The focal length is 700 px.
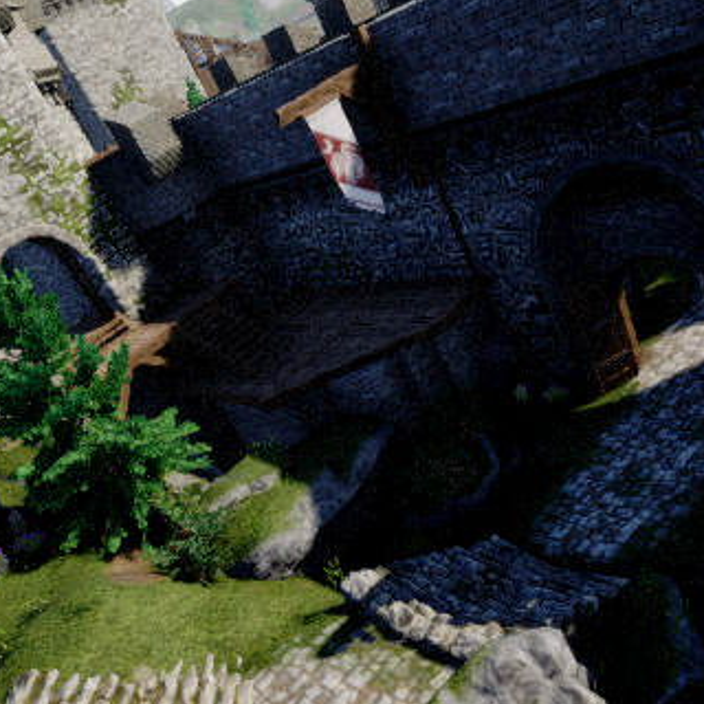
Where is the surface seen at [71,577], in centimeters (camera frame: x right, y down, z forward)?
(-582, 477, 1467)

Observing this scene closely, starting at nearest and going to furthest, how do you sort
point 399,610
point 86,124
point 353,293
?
1. point 399,610
2. point 353,293
3. point 86,124

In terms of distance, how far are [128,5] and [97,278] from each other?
43.0 metres

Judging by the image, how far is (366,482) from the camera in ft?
57.4

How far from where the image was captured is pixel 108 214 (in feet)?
80.3

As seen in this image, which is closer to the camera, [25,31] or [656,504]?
[656,504]

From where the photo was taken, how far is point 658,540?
13.6 meters

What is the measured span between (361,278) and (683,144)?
11.8 metres

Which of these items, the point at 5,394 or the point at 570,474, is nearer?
the point at 5,394

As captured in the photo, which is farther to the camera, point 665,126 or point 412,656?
point 665,126

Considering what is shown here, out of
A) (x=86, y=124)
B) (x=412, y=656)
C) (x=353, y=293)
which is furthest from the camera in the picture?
(x=86, y=124)

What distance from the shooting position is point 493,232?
1923 cm

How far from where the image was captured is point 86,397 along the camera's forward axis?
50.5 feet

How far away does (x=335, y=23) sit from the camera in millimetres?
23744

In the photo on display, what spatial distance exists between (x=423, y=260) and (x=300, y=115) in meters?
6.82

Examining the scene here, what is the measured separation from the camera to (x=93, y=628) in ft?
41.9

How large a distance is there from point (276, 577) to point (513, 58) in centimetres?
1232

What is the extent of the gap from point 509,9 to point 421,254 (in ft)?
25.6

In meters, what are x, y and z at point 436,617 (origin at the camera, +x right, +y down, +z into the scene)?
(1.50, 4.67, 11.82)

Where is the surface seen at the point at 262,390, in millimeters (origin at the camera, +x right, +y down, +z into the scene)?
(-2497, 1203, 20382)

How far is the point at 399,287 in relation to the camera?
22.6 metres

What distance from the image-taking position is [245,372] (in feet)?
73.0

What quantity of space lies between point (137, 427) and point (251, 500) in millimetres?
3119
